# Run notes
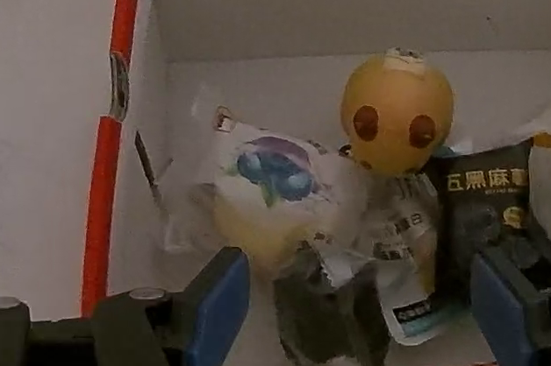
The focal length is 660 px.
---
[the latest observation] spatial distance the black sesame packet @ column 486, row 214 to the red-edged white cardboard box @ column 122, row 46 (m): 0.154
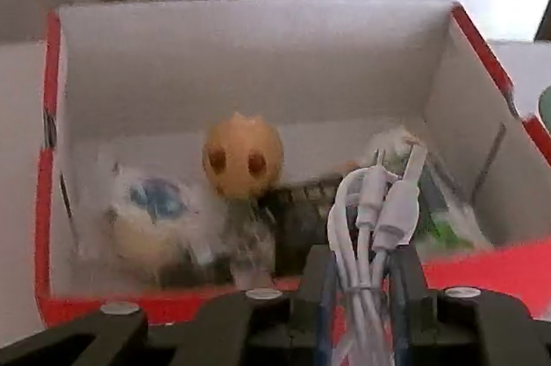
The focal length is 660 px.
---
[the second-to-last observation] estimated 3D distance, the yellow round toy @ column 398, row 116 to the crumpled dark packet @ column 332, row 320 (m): 0.080
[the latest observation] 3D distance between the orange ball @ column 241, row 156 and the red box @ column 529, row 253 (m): 0.160
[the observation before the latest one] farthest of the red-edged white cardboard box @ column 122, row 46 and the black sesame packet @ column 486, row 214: black sesame packet
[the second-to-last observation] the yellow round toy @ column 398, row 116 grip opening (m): 0.046
